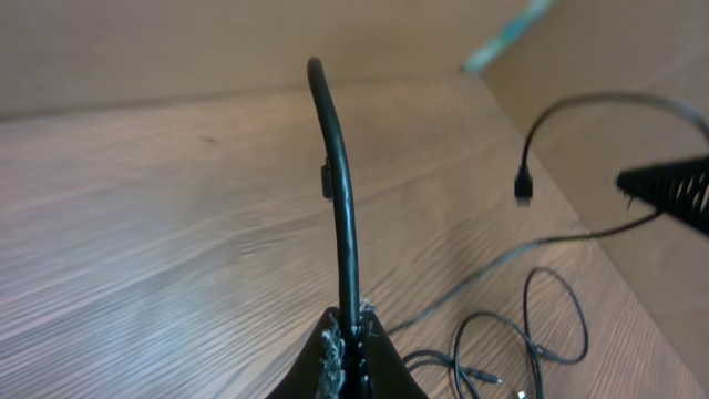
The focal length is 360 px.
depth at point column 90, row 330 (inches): 9.7
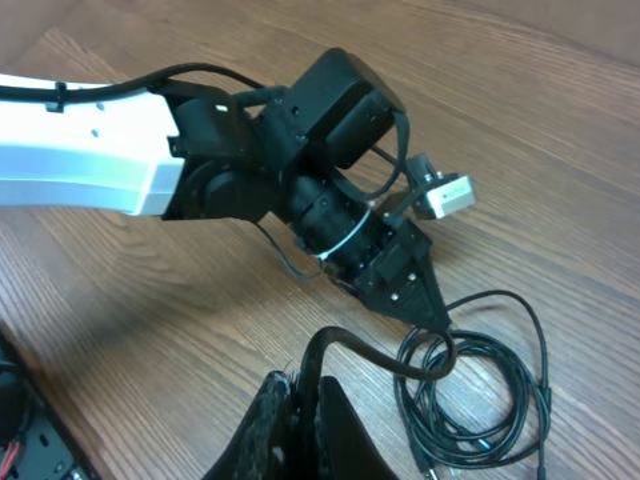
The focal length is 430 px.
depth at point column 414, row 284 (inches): 13.1
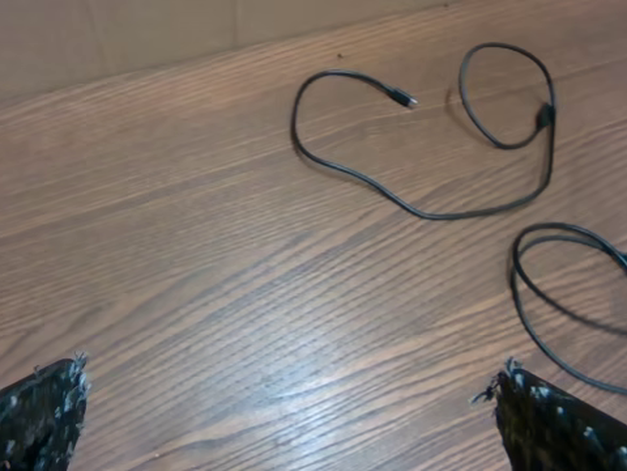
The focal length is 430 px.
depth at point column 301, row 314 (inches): 13.9
